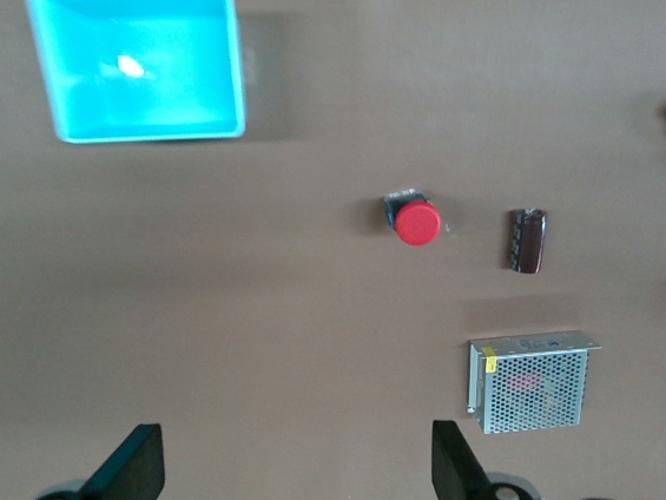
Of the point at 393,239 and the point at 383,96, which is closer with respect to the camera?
the point at 383,96

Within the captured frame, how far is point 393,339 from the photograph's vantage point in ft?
1.65

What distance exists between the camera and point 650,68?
16.99 inches

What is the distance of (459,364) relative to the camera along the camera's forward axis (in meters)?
0.52

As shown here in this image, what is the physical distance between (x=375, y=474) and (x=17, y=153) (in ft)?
1.73

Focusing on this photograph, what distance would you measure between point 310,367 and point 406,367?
108mm

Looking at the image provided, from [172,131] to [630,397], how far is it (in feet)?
1.93

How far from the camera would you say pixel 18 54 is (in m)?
0.40

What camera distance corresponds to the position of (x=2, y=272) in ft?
1.50

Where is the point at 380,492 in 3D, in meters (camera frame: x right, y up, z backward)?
(0.060, -0.306, -0.567)

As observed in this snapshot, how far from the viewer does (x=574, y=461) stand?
56.7cm

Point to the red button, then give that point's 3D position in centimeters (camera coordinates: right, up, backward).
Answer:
(419, 219), at (7.2, 2.5, -38.5)

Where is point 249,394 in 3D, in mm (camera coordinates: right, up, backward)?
(-95, -165, -515)

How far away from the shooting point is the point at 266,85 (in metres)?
0.42

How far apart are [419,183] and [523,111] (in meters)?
0.12

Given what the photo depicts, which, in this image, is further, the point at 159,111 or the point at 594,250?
the point at 594,250

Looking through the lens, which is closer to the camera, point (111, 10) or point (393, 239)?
point (111, 10)

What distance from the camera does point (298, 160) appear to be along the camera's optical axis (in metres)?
0.44

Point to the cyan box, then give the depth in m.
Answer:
(138,77), 0.413 m
